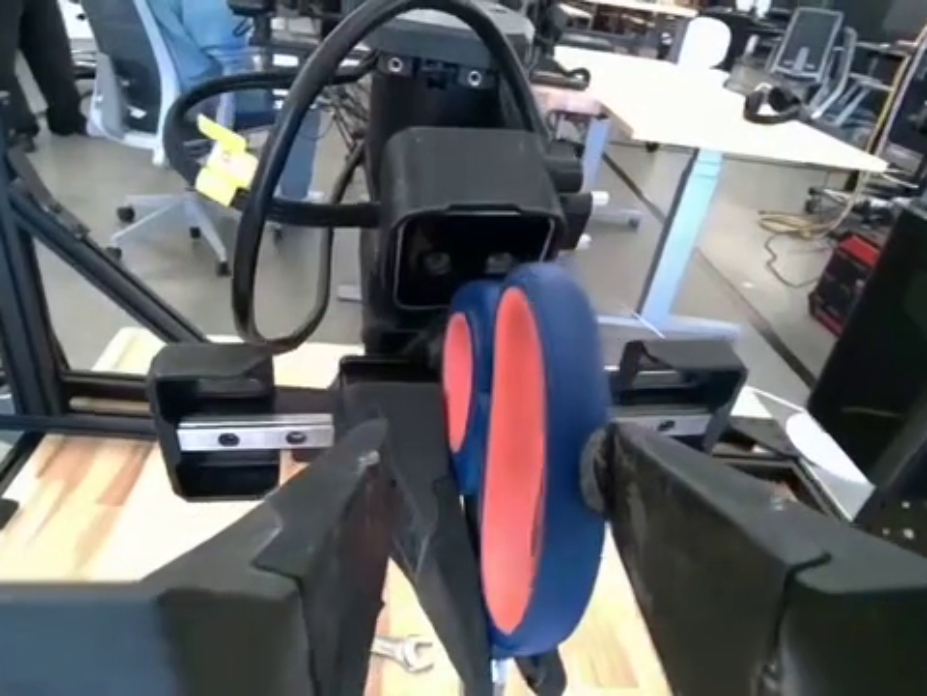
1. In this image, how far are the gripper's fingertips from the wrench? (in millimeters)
roughly 380 mm
